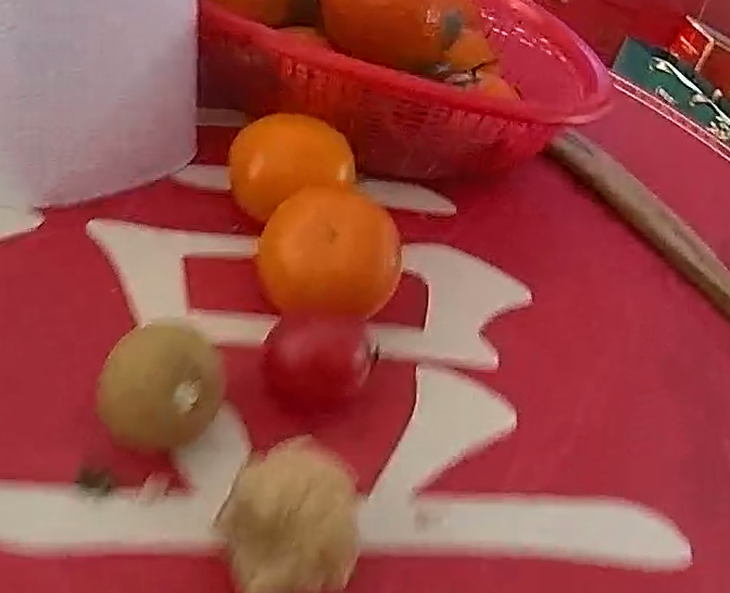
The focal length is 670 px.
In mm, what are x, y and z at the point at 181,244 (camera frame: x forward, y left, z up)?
(182, 50, 15)

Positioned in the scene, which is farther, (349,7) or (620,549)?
(349,7)

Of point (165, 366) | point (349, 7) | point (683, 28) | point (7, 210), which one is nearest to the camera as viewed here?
point (165, 366)

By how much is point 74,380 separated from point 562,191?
0.670 ft

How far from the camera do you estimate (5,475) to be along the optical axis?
0.396 ft

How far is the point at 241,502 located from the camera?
11.3cm

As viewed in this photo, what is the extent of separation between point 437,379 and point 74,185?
0.12 m

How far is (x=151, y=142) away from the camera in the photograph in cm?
18.9

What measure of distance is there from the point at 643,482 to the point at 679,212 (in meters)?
0.17

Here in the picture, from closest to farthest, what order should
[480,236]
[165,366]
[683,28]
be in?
[165,366] → [480,236] → [683,28]

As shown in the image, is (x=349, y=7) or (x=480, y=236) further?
(x=480, y=236)

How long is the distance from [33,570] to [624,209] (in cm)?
25.0

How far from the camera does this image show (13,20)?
0.14 meters

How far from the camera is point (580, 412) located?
18.3 cm

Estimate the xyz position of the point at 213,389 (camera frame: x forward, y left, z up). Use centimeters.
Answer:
(13.0, 3.0, -1.8)

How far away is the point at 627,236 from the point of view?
26.1cm

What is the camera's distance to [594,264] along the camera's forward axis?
23.7 centimetres

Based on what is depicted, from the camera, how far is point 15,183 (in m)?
0.17

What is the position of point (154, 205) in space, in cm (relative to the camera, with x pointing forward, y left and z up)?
(19.1, 6.1, 2.8)

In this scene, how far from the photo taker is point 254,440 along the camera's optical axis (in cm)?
14.5

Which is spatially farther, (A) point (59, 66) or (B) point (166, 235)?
(B) point (166, 235)

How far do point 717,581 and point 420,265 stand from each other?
0.13m

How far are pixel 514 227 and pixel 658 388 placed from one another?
7.4 cm
